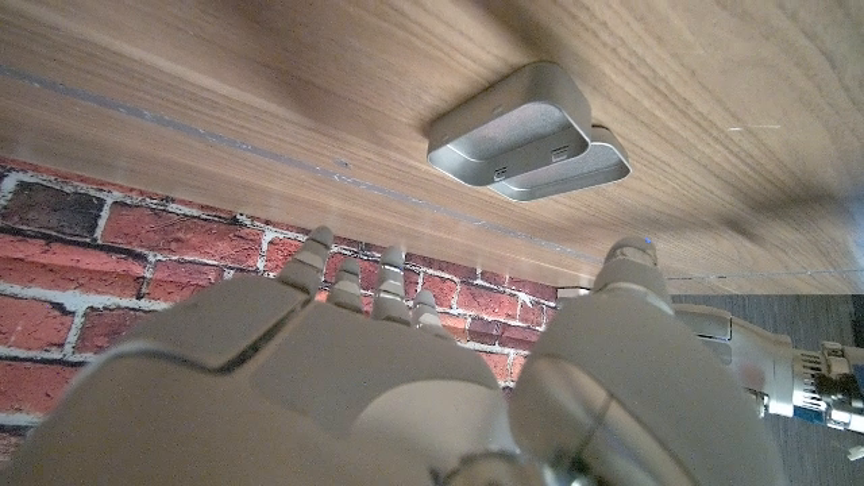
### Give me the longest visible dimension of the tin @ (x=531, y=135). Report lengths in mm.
98 millimetres

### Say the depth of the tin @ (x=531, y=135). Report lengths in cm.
20.1 centimetres

